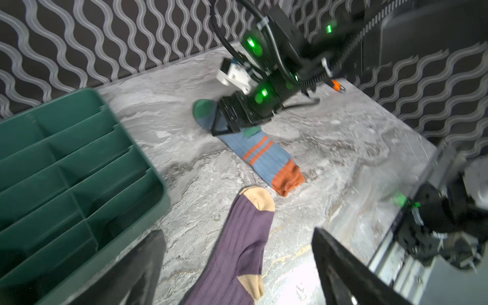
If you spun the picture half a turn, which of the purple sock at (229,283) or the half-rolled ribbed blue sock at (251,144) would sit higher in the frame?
The purple sock.

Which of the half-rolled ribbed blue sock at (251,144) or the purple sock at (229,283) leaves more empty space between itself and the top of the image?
The purple sock.

